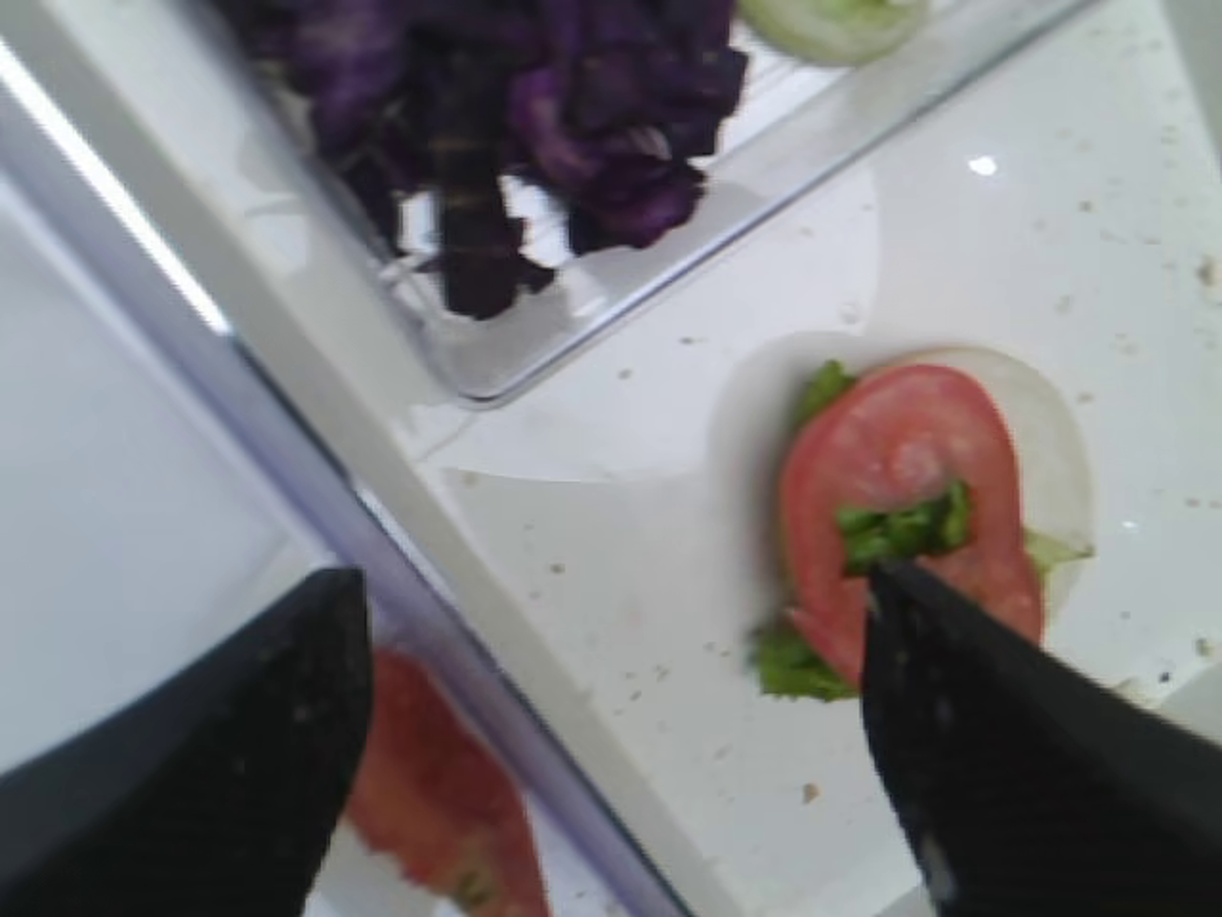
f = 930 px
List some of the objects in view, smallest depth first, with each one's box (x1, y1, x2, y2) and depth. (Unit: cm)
- red tomato slice: [348, 650, 550, 917]; 18.8 cm
- purple cabbage: [214, 0, 747, 319]; 18.9 cm
- red tomato slice: [781, 365, 1044, 684]; 22.3 cm
- clear plastic tray: [384, 0, 1094, 405]; 22.7 cm
- green lettuce piece: [836, 481, 972, 577]; 23.4 cm
- green lettuce piece: [794, 361, 857, 428]; 23.5 cm
- green lettuce piece: [752, 619, 857, 701]; 24.3 cm
- green lettuce piece: [1023, 529, 1094, 586]; 25.0 cm
- round white bread slice: [890, 348, 1094, 619]; 25.2 cm

